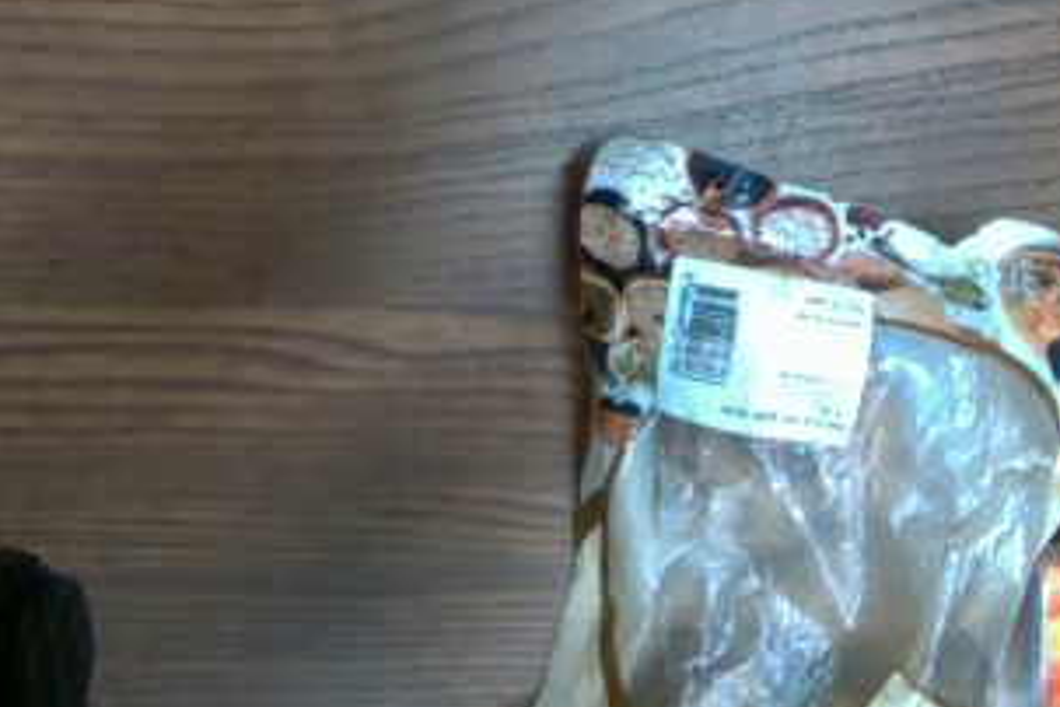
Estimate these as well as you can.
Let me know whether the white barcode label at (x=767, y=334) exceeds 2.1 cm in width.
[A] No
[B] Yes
[B] Yes

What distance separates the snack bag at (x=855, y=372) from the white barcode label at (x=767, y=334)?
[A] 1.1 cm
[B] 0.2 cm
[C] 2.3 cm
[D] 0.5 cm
[C] 2.3 cm

